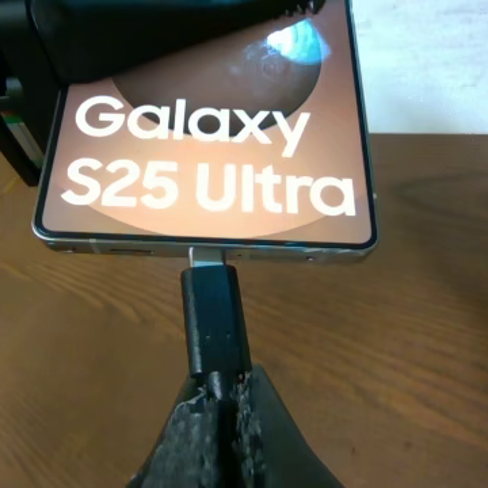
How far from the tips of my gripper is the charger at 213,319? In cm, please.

1.9 centimeters

